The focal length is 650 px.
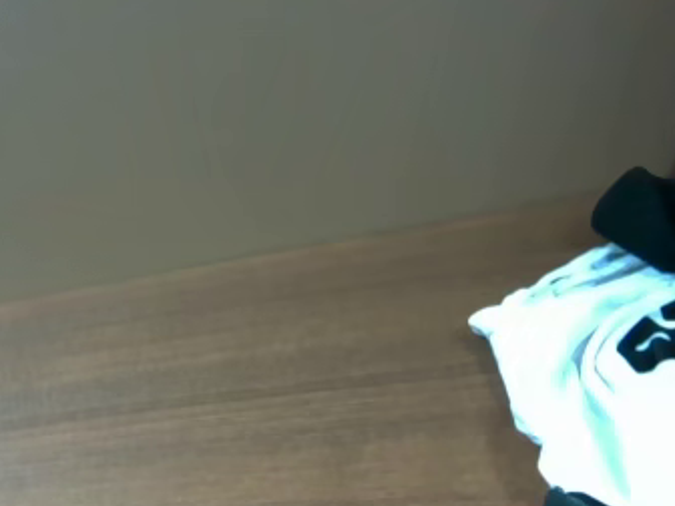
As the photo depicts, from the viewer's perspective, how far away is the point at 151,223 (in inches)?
24.20

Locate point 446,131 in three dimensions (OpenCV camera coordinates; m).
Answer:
(0.091, -0.104, 0.585)

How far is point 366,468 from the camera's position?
0.353m

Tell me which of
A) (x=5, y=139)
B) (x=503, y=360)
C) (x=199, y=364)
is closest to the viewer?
(x=503, y=360)

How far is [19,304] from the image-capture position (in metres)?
0.638

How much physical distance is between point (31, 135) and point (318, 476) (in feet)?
1.368

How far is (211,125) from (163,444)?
0.293 m

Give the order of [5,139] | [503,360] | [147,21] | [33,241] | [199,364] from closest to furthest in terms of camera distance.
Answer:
1. [503,360]
2. [199,364]
3. [147,21]
4. [5,139]
5. [33,241]

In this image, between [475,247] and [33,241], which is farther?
[33,241]

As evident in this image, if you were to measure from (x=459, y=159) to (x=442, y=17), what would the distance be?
121 mm

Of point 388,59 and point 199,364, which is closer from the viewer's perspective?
point 199,364

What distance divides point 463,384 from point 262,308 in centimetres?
19.4

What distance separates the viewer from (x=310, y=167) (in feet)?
1.952

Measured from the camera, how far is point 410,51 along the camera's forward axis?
553 mm

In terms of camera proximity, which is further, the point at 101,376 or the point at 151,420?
the point at 101,376

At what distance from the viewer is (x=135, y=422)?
1.391 ft

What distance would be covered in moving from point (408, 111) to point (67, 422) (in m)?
0.374

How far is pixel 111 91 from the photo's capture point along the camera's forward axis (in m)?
0.555

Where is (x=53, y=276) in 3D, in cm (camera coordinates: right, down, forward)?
(-29.4, 2.3, 63.9)

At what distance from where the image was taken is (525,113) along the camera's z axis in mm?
580

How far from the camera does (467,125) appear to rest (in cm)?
58.4

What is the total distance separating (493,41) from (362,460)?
36.0cm

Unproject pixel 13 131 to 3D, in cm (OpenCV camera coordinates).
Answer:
(-29.8, -11.3, 56.7)
